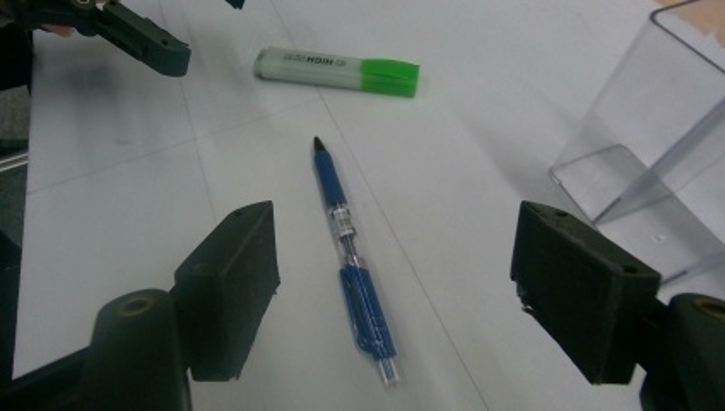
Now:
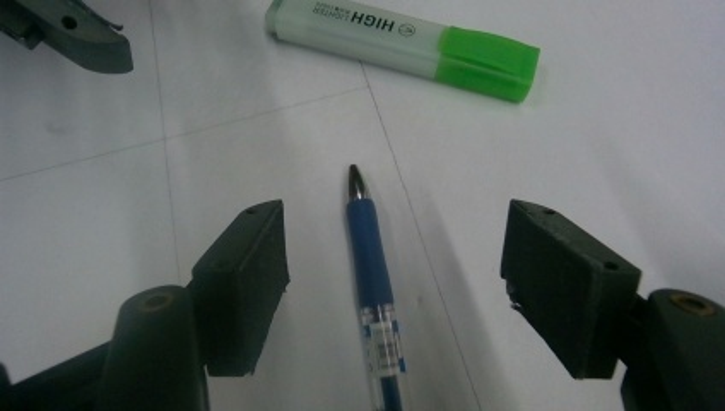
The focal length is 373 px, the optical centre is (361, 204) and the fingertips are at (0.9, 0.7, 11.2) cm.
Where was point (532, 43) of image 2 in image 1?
[414, 62]
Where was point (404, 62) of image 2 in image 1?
[341, 81]
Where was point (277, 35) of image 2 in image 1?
[262, 74]
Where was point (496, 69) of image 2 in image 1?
[395, 78]
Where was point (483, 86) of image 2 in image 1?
[390, 89]
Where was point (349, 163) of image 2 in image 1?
[314, 140]
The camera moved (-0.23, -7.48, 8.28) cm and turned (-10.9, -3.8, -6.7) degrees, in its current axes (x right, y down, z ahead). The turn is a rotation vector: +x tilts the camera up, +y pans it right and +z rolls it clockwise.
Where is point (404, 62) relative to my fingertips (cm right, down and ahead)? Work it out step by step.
In image 1: (341, 81)
Lens distortion: small
With the camera's turn undone = (341, 81) rotated by (10.9, 3.8, 6.7) degrees = (385, -4)
Shift in y = -4 - 62 = -66 px
Pixels from centre = -4 - 204 = -208 px
Depth = (focal length · move down - pixels from centre · move ahead) / shift = (373 · (-7.48) - (-208) · 8.28) / (-66) = (-2790.04 - (-1722.24)) / (-66) = -1067.8 / (-66) = 16.2 cm
Right of the camera = (x - centre x) · depth / focal length = (404 - 361) · 16.2 / 373 = 1.9 cm
Down from the camera = (y - centre y) · depth / focal length = (62 - 204) · 16.2 / 373 = -6.2 cm
From the fingertips = (right, down, depth) - fingertips = (1.9, -6.2, 16.2) - (0.9, 0.7, 11.2) = (1.0, -6.9, 5.0) cm
Between the fingers? no
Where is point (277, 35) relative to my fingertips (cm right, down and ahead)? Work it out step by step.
In image 1: (262, 74)
Lens distortion: small
With the camera's turn undone = (262, 74) rotated by (10.9, 3.8, 6.7) degrees = (301, -20)
Shift in y = -20 - 35 = -55 px
Pixels from centre = -20 - 204 = -224 px
Depth = (focal length · move down - pixels from centre · move ahead) / shift = (373 · (-7.48) - (-224) · 8.28) / (-55) = (-2790.04 - (-1854.72)) / (-55) = -935.32 / (-55) = 17.0 cm
Right of the camera = (x - centre x) · depth / focal length = (277 - 361) · 17.0 / 373 = -3.8 cm
Down from the camera = (y - centre y) · depth / focal length = (35 - 204) · 17.0 / 373 = -7.7 cm
From the fingertips = (right, down, depth) - fingertips = (-3.8, -7.7, 17.0) - (0.9, 0.7, 11.2) = (-4.7, -8.4, 5.8) cm
Between the fingers? no
